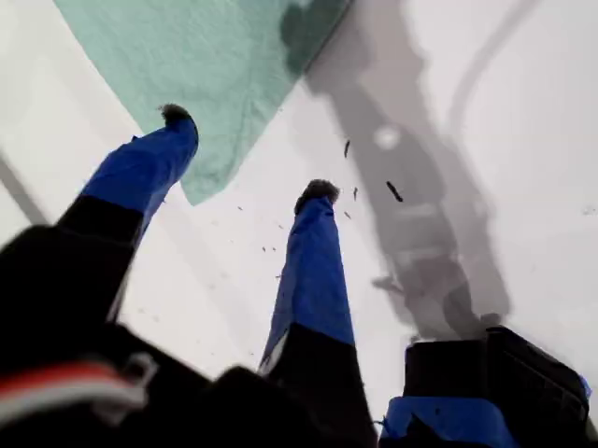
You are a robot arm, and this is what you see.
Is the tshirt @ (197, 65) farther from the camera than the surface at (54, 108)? No
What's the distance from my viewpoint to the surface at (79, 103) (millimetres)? About 346 millimetres
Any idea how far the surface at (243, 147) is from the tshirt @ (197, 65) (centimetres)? About 5.9 centimetres
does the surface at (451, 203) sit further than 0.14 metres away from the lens Yes
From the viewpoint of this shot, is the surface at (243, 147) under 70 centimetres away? Yes
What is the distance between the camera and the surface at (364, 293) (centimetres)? About 33.4 centimetres
